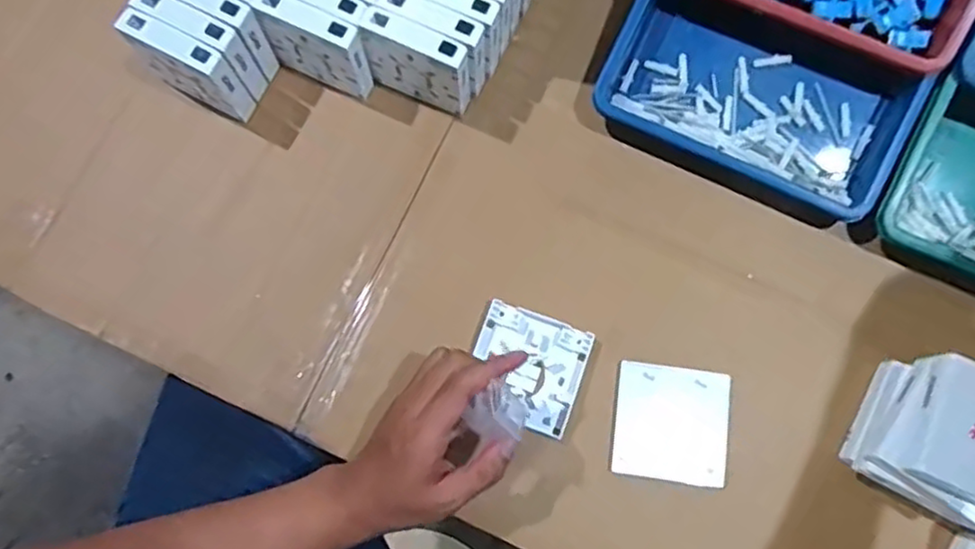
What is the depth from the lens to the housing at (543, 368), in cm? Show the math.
Opposite edges: (471, 349), (580, 388)
Physical span parallel to the image plane ≈ 9.3 cm
Apparent span = √((580 − 471)² + (388 − 349)²) = 116 px
Focal length ≈ 680 px
Depth = focal length × physical span ÷ apparent span = 680 × 9.3 ÷ 116 = 54.5 cm
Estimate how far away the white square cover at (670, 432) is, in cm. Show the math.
Opposite edges: (614, 418), (729, 432)
Physical span parallel to the image plane ≈ 9.1 cm
Apparent span = √((729 − 614)² + (432 − 418)²) = 116 px
Depth = focal length × physical span ÷ apparent span = 680 × 9.1 ÷ 116 = 53.3 cm
